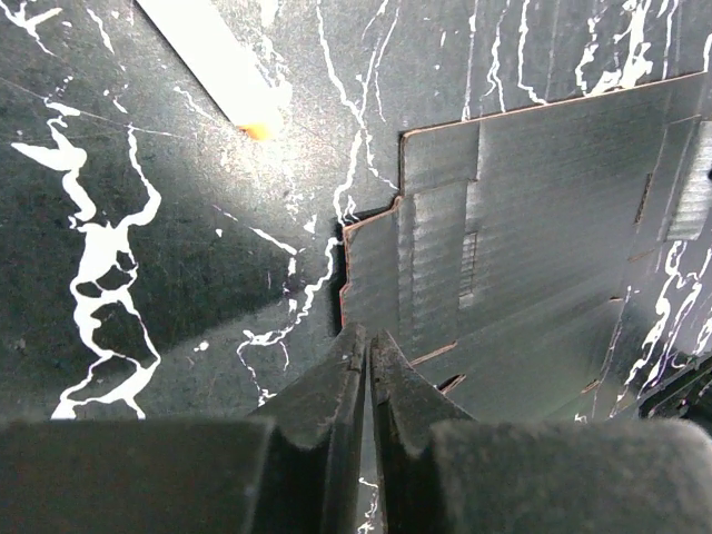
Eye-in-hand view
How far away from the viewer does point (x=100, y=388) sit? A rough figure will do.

144 mm.

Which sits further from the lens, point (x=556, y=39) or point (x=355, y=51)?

Point (x=556, y=39).

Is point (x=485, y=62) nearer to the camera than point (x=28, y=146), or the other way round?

Point (x=28, y=146).

